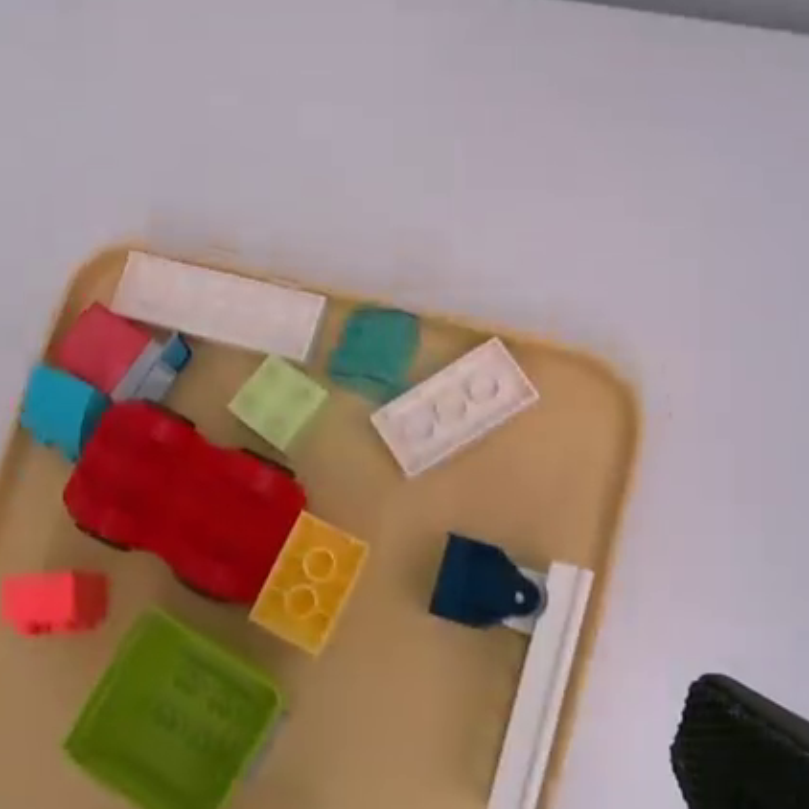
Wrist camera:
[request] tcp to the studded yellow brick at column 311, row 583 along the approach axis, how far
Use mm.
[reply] ~176 mm.
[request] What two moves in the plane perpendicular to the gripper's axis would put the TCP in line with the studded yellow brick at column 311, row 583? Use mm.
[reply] Left 3 mm and down 108 mm.
